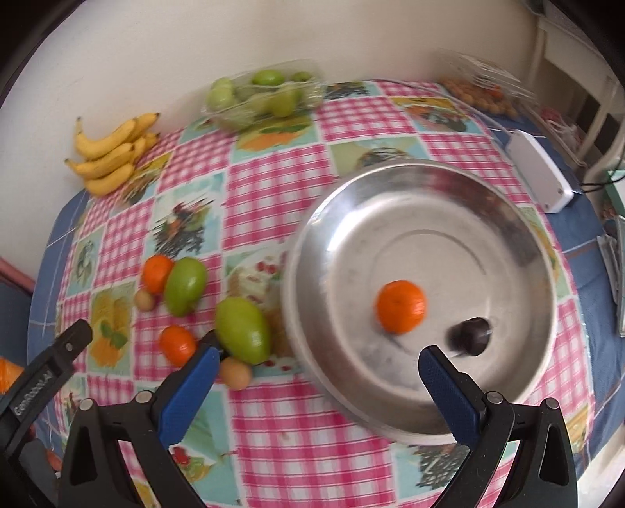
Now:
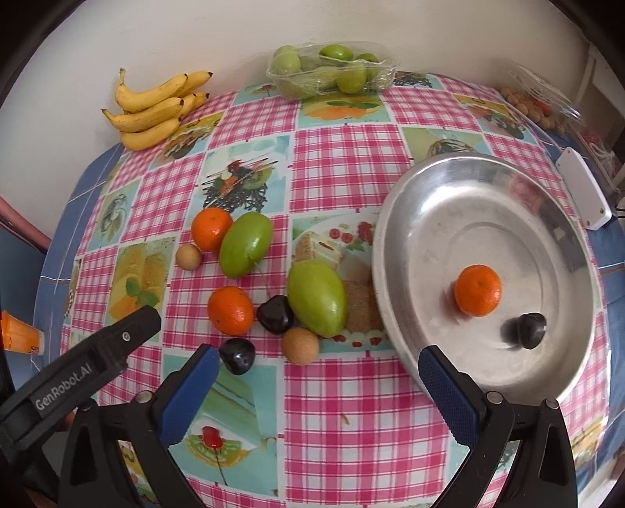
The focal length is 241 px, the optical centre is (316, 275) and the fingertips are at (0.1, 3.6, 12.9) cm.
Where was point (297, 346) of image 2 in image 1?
[230, 374]
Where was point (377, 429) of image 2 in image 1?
[316, 444]
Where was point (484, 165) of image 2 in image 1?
[411, 171]
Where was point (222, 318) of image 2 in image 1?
[170, 352]
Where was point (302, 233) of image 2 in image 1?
[234, 269]
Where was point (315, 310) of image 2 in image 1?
[238, 341]
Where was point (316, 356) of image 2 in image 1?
[249, 381]
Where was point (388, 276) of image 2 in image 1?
[300, 305]
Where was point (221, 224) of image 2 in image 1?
[162, 270]
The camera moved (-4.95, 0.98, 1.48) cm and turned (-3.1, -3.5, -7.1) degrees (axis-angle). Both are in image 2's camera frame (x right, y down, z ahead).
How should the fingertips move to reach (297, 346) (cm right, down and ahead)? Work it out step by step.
Match in image 1: (230, 374)
Lens distortion: too large to triangulate
Estimated depth: about 15.1 cm
Right of the camera: about -1.3 cm
Down from the camera: about 4.6 cm
From the fingertips = (right, down, depth) - fingertips = (-1.3, 4.6, 15.1) - (0.1, 3.6, 12.9) = (-1.4, 1.0, 2.2) cm
Between the fingers? no
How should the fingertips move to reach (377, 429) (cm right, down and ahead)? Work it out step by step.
Match in image 1: (316, 444)
Lens distortion: too large to triangulate
Estimated depth: about 14.1 cm
Right of the camera: about 4.3 cm
Down from the camera: about 10.9 cm
From the fingertips = (right, down, depth) - fingertips = (4.3, 10.9, 14.1) - (0.1, 3.6, 12.9) = (4.2, 7.3, 1.2) cm
Between the fingers? no
